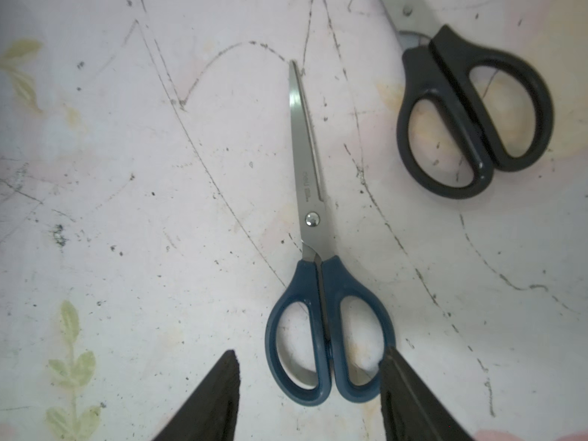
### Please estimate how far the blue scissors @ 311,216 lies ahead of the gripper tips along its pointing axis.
2.3 in

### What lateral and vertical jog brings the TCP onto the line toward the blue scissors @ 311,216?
0.0 in right / 1.1 in up

